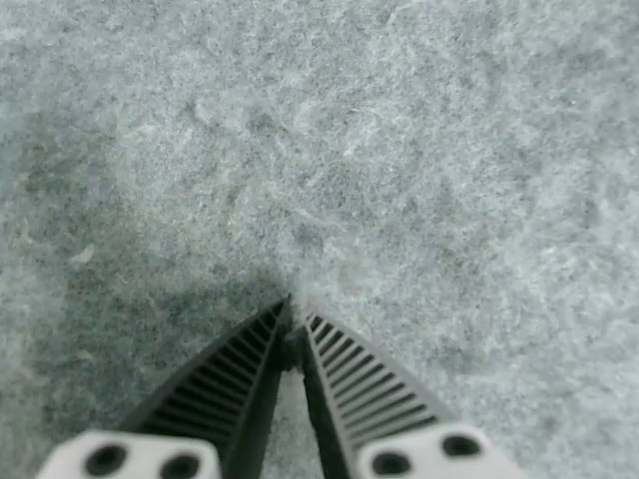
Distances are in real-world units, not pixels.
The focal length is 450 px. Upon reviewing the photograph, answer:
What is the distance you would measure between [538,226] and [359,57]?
75mm

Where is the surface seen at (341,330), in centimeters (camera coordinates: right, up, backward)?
(0.6, -2.3, -11.4)

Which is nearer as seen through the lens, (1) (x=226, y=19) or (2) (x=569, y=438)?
(2) (x=569, y=438)

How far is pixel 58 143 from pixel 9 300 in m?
0.06

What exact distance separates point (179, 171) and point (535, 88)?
114 millimetres

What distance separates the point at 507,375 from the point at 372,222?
0.06 meters

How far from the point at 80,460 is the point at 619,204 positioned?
0.14m

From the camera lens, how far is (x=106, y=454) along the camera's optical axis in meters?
0.07

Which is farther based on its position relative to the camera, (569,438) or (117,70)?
(117,70)

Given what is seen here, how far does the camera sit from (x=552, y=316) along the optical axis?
5.03 inches

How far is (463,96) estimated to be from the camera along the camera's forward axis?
13.8 cm

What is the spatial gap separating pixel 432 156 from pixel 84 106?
0.12m

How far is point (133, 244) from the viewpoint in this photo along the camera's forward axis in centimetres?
14.8

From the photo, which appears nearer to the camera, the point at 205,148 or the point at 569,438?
the point at 569,438

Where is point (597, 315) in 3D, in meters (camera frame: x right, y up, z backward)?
(0.077, -0.022, -0.126)

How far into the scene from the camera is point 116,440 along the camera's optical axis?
0.07 meters

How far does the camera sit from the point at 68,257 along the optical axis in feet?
0.49

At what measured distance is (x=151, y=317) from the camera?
14.5 centimetres

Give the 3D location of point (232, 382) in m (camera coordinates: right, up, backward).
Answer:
(-0.019, -0.031, -0.096)

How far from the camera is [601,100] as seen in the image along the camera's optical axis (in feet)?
0.43

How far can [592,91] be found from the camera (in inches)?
5.20
